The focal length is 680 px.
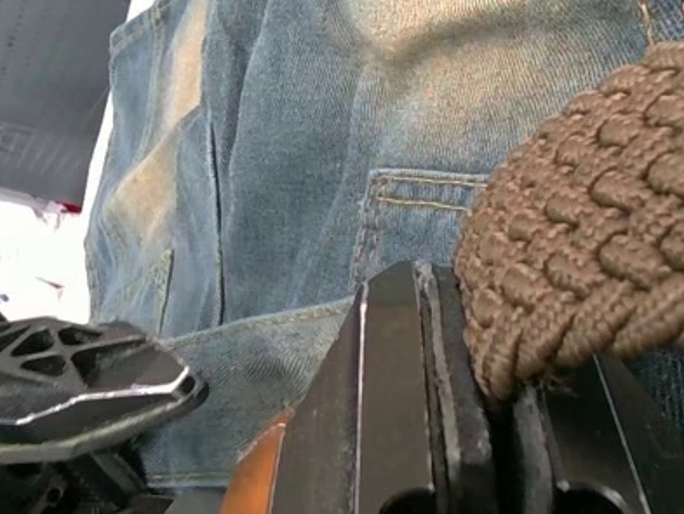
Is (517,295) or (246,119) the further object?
(246,119)

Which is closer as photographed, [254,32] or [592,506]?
[592,506]

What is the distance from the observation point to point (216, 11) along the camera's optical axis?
0.265 metres

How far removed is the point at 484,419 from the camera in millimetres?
64

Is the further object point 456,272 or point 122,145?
point 122,145

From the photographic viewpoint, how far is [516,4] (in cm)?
11.8

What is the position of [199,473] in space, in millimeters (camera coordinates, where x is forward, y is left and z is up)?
(192, 38, -58)

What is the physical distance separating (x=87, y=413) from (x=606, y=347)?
0.347ft

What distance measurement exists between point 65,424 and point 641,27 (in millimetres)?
125

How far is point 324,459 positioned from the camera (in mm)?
63

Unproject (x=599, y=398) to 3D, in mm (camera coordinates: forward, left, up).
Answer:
(63, -24, -13)

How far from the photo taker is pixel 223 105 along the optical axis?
254 millimetres

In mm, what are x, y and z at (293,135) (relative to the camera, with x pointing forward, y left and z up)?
(192, 14, 34)

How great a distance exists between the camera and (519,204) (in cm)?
7.0

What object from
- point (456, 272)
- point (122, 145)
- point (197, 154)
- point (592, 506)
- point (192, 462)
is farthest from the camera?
point (122, 145)

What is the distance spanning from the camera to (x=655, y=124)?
0.199 feet

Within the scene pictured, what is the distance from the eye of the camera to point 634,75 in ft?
0.215

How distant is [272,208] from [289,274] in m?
0.023

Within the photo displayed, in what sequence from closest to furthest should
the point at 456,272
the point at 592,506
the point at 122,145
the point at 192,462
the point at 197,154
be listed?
the point at 592,506 → the point at 456,272 → the point at 192,462 → the point at 197,154 → the point at 122,145

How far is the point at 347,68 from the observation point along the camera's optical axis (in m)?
0.176

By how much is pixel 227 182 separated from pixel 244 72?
0.043 meters

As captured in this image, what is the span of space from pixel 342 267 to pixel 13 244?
740mm

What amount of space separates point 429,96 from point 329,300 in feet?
0.171
